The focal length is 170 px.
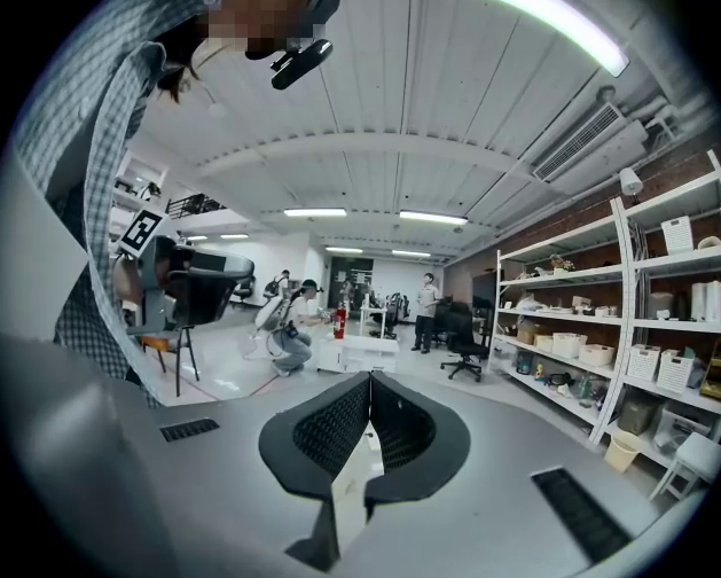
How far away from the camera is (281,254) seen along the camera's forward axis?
16.801 feet

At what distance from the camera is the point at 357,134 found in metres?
1.626

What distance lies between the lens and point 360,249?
18.222ft

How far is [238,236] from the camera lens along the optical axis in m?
5.024

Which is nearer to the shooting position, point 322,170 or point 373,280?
point 322,170

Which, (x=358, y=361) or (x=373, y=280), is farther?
(x=373, y=280)

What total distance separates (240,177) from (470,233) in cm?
516.0

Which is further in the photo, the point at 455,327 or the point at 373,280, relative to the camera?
the point at 373,280

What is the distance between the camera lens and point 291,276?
16.563 ft

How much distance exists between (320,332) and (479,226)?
14.930 ft

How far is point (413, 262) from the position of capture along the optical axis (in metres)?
5.732

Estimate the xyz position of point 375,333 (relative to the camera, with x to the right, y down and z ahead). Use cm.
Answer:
(38.3, 115.0, 440.4)

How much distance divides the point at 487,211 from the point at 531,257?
1.297 metres

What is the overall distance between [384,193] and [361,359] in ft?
9.018

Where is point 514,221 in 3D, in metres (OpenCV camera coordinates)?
(3.195, -1.428, 2.726)

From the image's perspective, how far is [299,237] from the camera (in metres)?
5.096

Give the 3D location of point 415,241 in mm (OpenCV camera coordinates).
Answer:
(1693, -1481, 5098)

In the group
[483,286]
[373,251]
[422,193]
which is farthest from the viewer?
[373,251]

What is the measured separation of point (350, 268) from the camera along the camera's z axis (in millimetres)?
5798

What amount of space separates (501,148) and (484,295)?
2.630 m

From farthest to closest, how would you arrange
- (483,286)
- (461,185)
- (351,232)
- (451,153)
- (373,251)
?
(373,251)
(351,232)
(483,286)
(461,185)
(451,153)

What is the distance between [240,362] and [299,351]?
35.02 inches

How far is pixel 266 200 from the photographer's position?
10.864 feet
